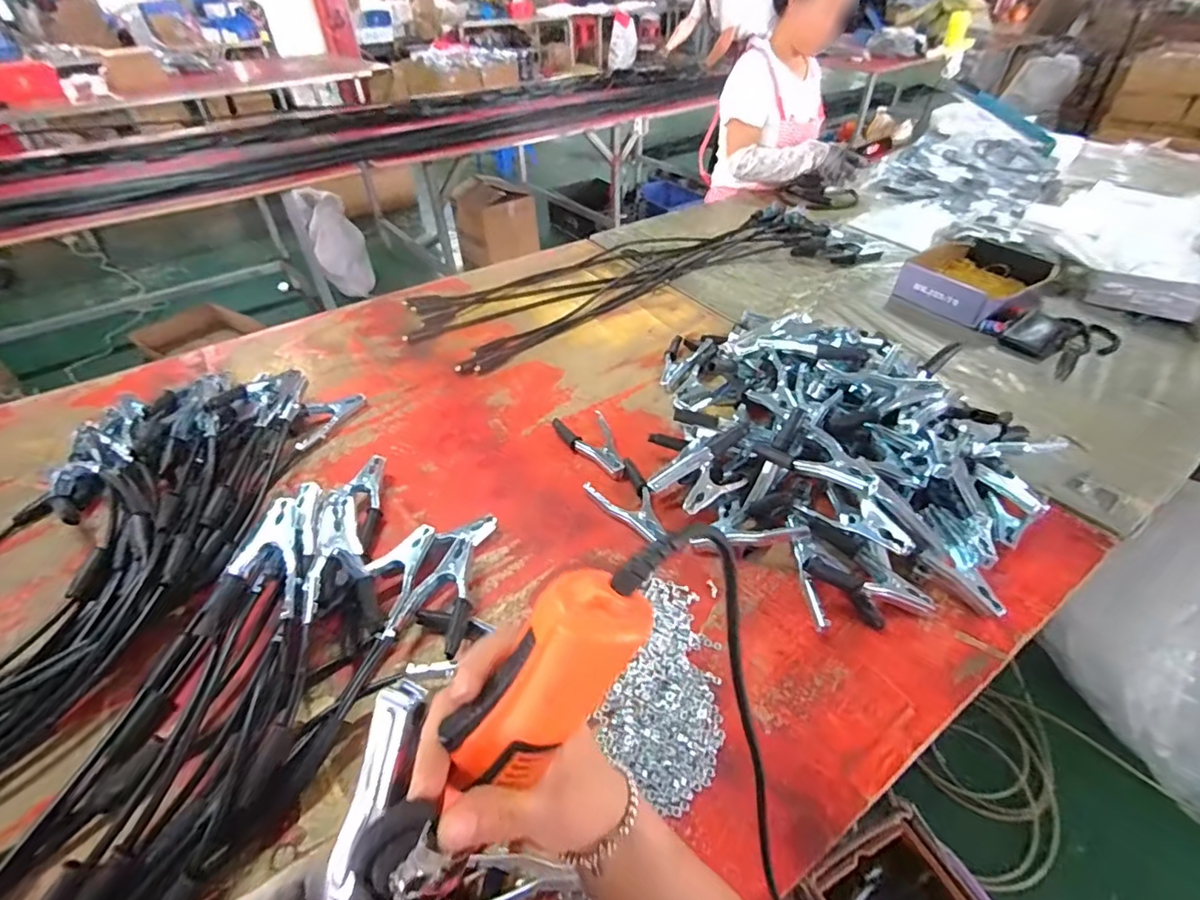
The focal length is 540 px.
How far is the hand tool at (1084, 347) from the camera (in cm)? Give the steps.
Edge pixels: (1060, 348), (1119, 348)
Actual size parallel to the image plane ≈ 10.7 cm
Size in pixels = 1119 - 1060 = 59 px
Distance = focal length * actual size / size in pixels = 540 * 10.7 / 59 = 97.9 cm
